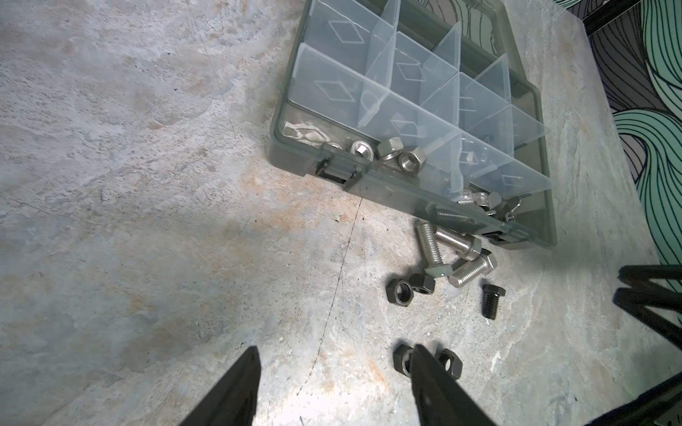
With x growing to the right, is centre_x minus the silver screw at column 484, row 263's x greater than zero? No.
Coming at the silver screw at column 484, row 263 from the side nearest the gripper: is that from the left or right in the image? Left.
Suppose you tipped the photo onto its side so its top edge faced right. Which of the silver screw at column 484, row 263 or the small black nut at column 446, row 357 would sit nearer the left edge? The small black nut.
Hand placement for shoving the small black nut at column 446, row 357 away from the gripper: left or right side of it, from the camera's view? Left.
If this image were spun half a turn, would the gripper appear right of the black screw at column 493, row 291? Yes.
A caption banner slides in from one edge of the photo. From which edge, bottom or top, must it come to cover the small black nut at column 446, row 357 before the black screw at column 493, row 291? Bottom.
